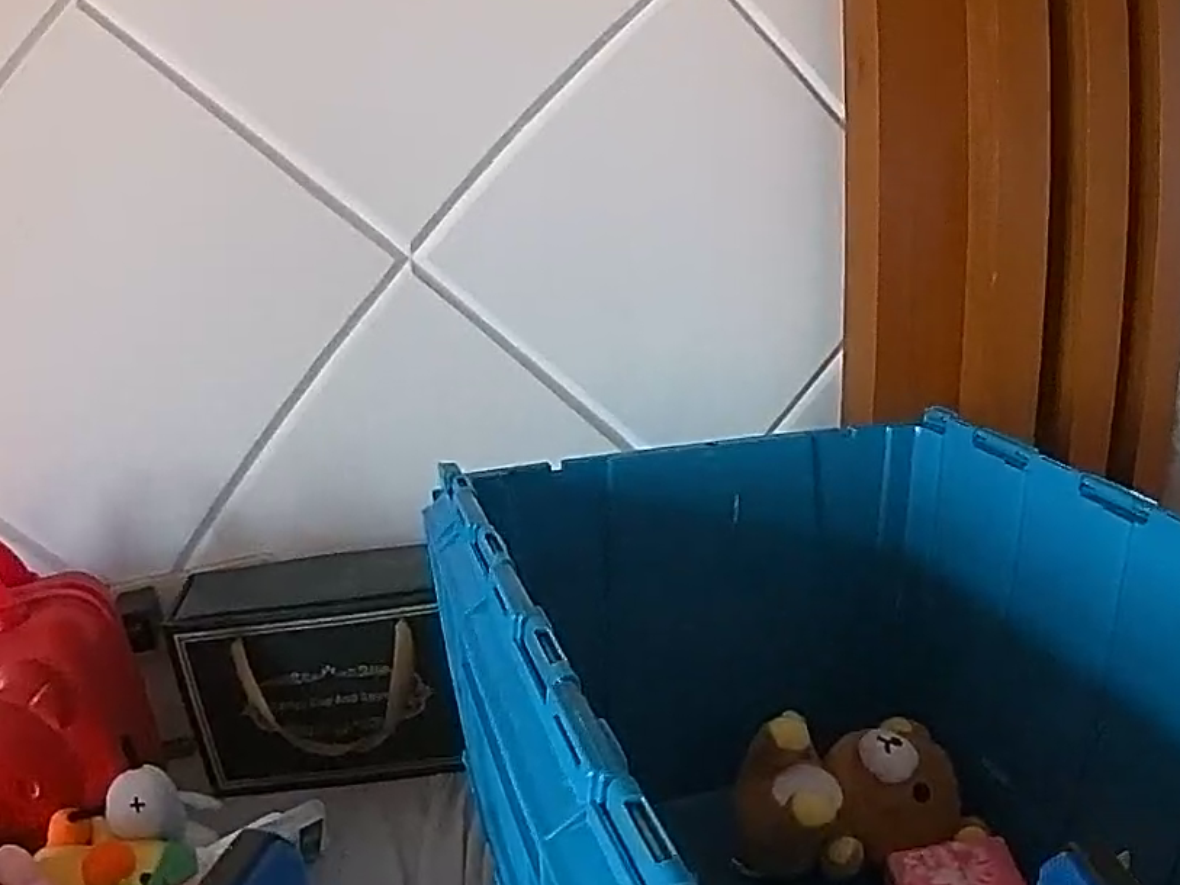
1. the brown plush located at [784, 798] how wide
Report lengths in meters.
0.074
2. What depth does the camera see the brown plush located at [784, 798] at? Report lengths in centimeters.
58.6
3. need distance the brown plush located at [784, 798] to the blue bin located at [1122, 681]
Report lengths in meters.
0.237
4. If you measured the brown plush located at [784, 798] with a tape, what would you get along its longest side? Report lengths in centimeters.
11.6
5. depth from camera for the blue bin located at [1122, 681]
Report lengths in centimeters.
50.7
